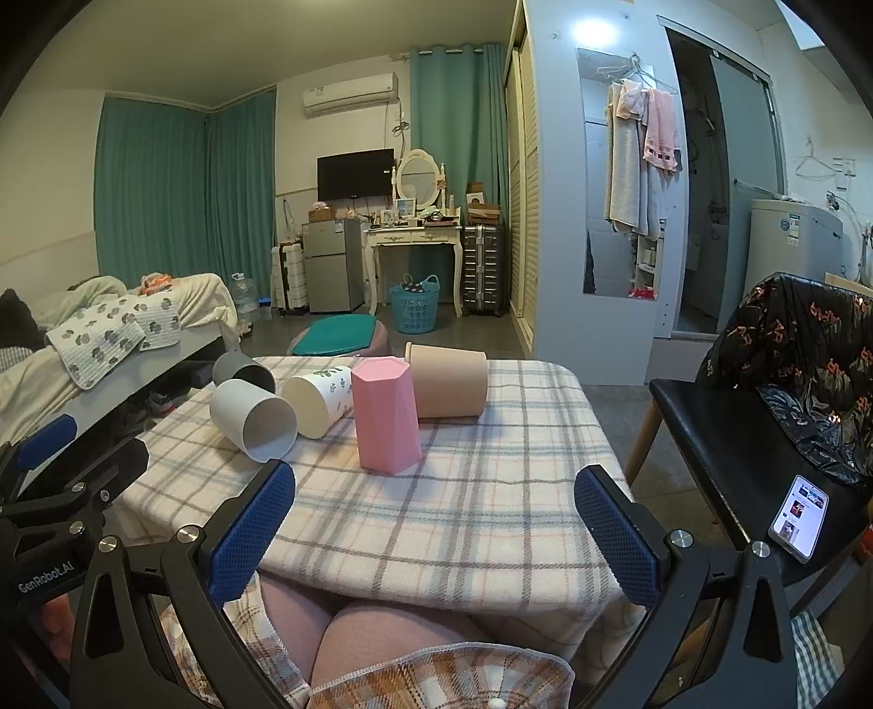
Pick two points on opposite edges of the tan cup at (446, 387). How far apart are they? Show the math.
True size ≈ 7.6 cm
Endpoints: (446, 348), (446, 418)
Size in pixels = 418 - 348 = 70 px
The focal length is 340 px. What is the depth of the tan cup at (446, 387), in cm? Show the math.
Depth = focal length × true size / size in pixels = 340 × 7.6 / 70 = 36.9 cm
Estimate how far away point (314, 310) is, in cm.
282.9
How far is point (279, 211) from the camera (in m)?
2.849
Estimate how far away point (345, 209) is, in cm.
272.8
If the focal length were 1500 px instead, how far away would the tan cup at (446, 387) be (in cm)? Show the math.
Depth = focal length × true size / size in pixels = 1500 × 7.6 / 70 = 162.9 cm
